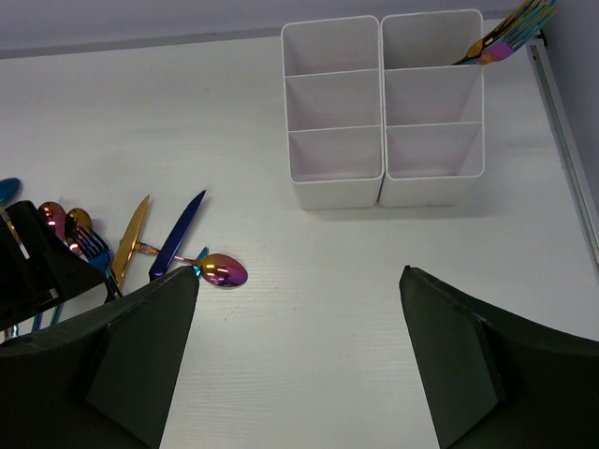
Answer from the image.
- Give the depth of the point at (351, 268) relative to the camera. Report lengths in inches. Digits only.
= 15.8
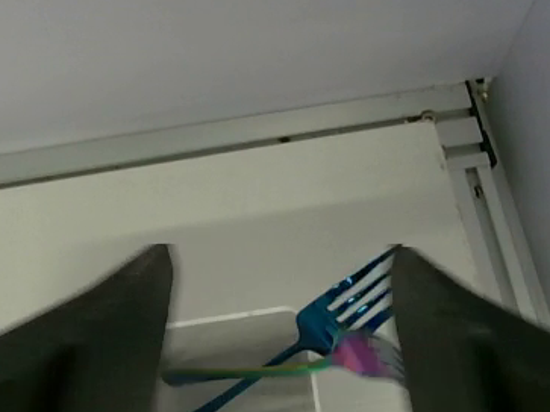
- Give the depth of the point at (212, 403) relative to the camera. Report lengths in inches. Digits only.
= 14.0
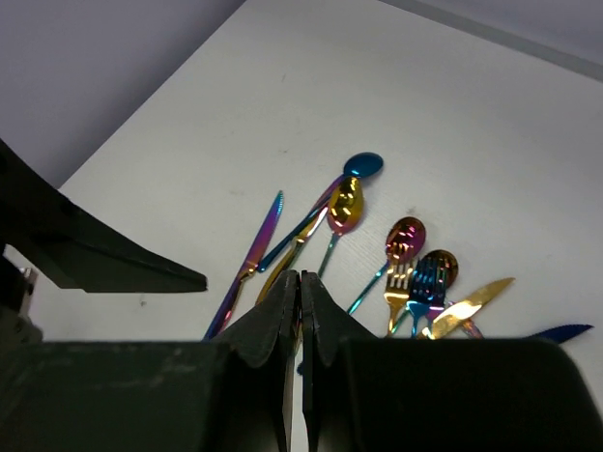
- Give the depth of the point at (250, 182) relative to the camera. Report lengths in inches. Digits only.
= 20.3
